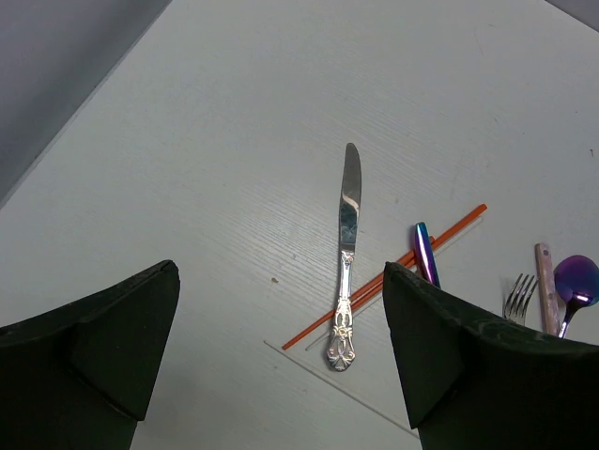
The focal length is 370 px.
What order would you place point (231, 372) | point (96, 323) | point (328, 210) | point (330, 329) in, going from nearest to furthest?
point (96, 323) → point (231, 372) → point (330, 329) → point (328, 210)

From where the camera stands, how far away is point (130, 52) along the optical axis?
1.258 ft

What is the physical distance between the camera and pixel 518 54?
1.510ft

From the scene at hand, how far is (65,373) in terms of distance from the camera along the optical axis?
0.08 meters

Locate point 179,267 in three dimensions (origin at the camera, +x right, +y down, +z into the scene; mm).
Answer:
(-112, 40, 343)

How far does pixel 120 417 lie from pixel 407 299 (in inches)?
3.55

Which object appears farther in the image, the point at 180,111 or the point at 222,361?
the point at 180,111

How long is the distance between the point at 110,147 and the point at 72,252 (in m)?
0.11

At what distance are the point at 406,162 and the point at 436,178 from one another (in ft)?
0.12

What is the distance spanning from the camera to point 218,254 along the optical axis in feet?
1.15

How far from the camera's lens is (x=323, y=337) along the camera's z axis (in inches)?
13.69

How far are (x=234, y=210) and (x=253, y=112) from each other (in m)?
0.11

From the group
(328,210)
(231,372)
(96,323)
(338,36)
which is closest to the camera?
(96,323)

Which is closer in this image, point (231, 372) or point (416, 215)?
point (231, 372)

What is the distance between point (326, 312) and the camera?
13.93 inches

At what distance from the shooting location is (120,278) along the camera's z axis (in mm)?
333

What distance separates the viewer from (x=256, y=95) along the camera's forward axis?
393 mm

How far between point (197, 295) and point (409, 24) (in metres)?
0.40

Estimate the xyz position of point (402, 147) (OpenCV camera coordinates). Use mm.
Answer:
(112, -85, 406)

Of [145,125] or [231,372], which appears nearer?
[231,372]

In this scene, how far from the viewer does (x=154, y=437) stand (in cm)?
30.9

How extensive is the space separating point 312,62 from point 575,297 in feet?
1.22

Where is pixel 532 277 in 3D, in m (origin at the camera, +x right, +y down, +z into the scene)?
(0.248, 0.056, 0.392)
